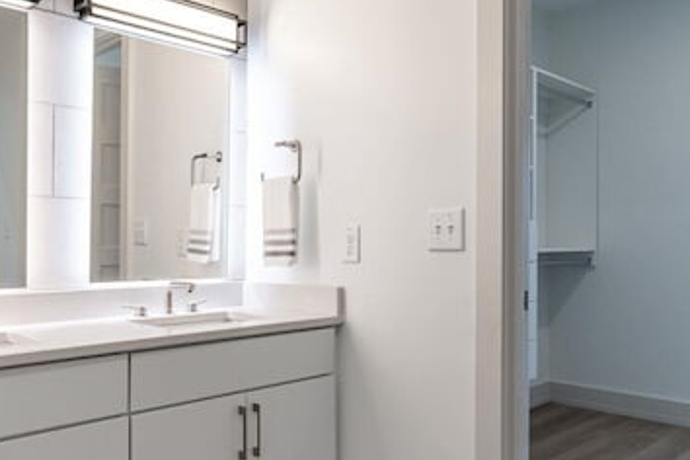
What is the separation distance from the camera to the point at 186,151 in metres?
2.61

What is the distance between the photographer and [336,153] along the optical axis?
7.69ft

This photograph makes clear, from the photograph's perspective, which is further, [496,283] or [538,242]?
[538,242]

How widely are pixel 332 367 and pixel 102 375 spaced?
83 cm

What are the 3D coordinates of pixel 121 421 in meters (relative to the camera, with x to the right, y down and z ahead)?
(-0.59, 0.51, 1.76)

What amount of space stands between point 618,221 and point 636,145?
49 centimetres

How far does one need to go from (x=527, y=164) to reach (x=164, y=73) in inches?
55.8

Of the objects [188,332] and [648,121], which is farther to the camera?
[648,121]

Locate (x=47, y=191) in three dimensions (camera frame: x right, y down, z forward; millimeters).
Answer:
(-974, -124, 2196)

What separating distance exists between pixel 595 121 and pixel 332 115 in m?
2.62

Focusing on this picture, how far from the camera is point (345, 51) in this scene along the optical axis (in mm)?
2306

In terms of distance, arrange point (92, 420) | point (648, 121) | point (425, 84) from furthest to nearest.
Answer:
point (648, 121), point (425, 84), point (92, 420)

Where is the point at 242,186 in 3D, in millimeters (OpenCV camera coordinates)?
(-419, -179, 2730)

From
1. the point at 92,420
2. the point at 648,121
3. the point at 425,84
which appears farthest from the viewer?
the point at 648,121

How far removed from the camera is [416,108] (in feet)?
6.87

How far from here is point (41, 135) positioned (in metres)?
2.19

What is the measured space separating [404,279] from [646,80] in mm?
2800

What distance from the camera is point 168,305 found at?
8.05 ft

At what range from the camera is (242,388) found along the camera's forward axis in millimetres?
2034

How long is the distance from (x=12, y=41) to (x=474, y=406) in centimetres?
183

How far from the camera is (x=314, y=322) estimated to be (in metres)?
2.25

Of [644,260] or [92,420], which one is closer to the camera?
[92,420]

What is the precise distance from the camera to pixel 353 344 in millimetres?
2284
